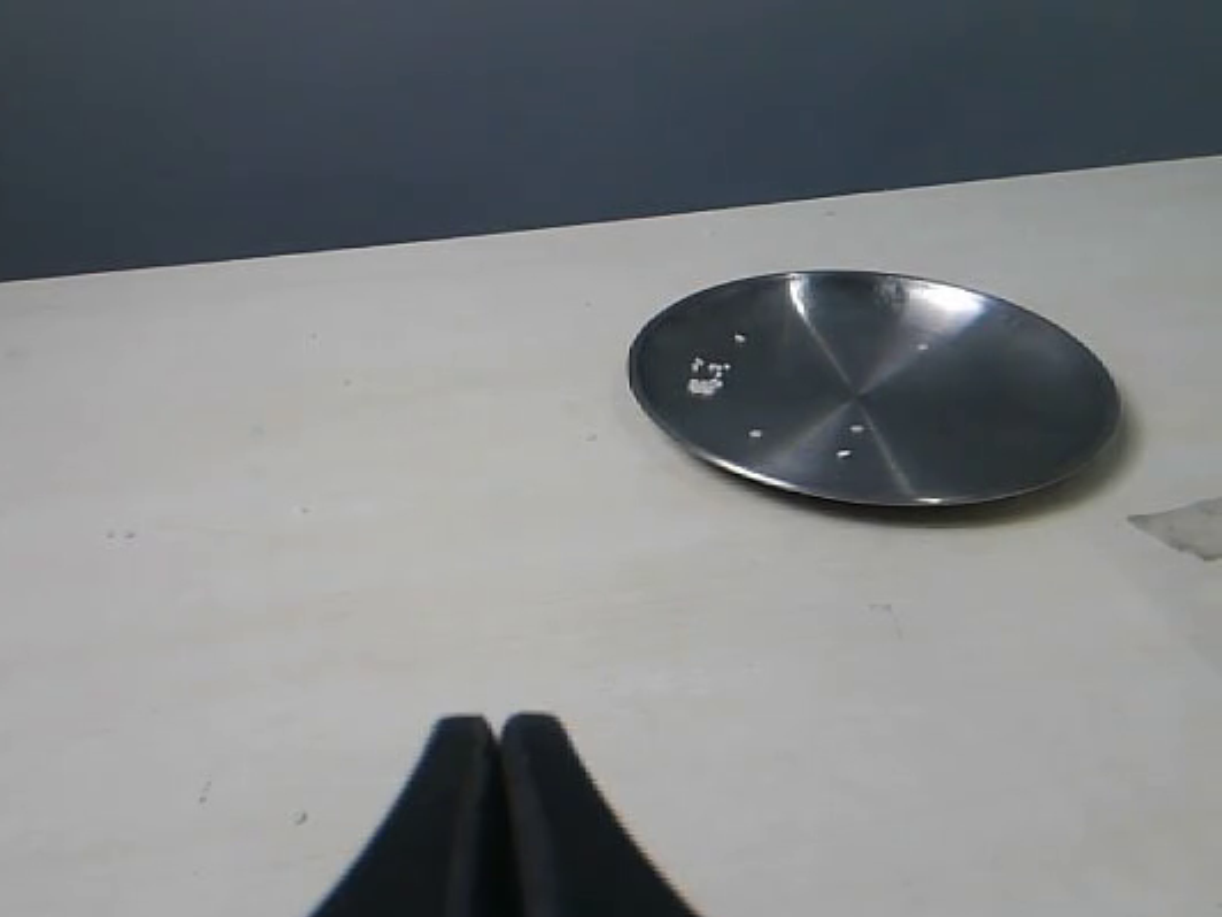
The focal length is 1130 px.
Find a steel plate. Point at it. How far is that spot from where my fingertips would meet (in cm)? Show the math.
Where the fingertips would meet: pixel (498, 801), depth ≈ 12.0 cm
Steel plate: pixel (878, 387), depth ≈ 49.7 cm
Ahead = object depth - fingertip depth = 49.7 - 12.0 = 37.7 cm
Right of the fingertips ≈ 17.2 cm
Down from the fingertips ≈ -8.1 cm
Total distance = √(ahead² + right² + down²) = √(37.7² + 17.2² + (-8.1)²) = 42.2 cm
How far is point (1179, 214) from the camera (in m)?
0.651
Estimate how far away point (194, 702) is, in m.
0.363
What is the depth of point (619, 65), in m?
0.795
